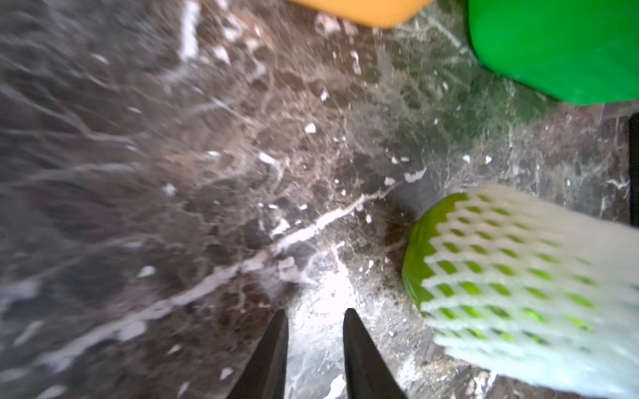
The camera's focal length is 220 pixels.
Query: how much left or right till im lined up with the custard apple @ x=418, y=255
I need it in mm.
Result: 54 mm to the right
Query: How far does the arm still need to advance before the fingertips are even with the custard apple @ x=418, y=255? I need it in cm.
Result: roughly 2.8 cm
